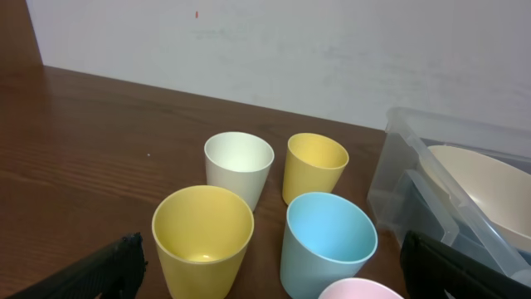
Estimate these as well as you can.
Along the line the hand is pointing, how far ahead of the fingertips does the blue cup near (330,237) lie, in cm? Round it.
~13 cm
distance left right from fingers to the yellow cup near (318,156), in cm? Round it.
right by 7 cm
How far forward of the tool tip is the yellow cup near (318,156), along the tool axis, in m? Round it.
~0.25 m
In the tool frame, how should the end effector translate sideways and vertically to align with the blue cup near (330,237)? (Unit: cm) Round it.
right by 6 cm and down by 13 cm
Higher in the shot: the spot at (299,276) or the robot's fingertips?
the robot's fingertips
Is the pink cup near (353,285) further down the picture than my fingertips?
yes
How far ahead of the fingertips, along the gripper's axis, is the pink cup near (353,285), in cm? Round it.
~7 cm
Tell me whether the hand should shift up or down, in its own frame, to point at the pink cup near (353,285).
down
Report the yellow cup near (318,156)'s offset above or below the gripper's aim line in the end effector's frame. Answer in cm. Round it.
down by 9 cm
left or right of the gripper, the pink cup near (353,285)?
right
